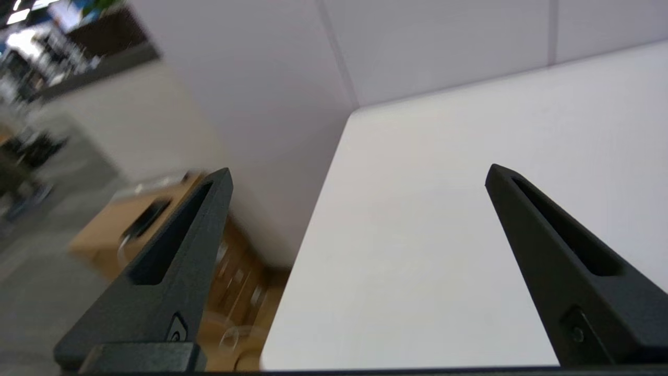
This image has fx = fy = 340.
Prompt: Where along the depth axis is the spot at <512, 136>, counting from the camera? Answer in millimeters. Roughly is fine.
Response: The picture puts the spot at <512, 136> at a depth of 525 mm.

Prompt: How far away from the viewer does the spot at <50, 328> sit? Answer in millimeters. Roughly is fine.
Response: From where the picture was taken, the spot at <50, 328> is about 1789 mm away.

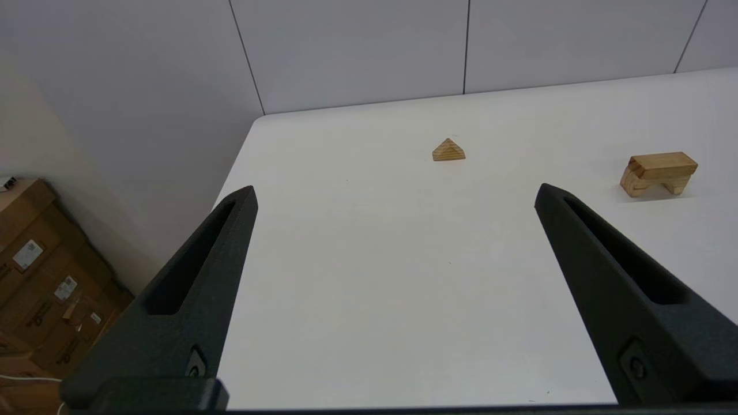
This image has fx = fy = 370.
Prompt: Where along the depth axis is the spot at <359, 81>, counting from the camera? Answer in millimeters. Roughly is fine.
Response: The picture puts the spot at <359, 81> at a depth of 699 mm.

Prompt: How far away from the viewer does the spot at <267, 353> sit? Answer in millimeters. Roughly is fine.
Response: From where the picture was taken, the spot at <267, 353> is about 346 mm away.

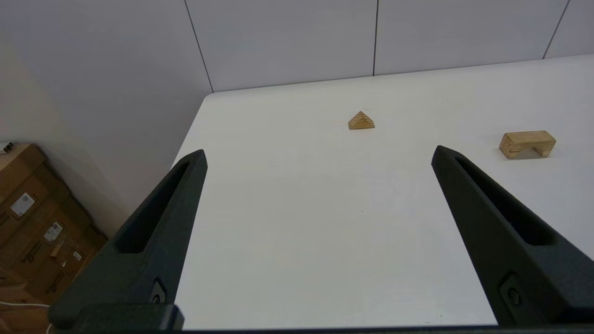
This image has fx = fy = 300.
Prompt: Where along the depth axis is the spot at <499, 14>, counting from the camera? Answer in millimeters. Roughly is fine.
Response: The picture puts the spot at <499, 14> at a depth of 634 mm.

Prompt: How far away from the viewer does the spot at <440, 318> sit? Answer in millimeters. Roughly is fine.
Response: From where the picture was taken, the spot at <440, 318> is about 296 mm away.

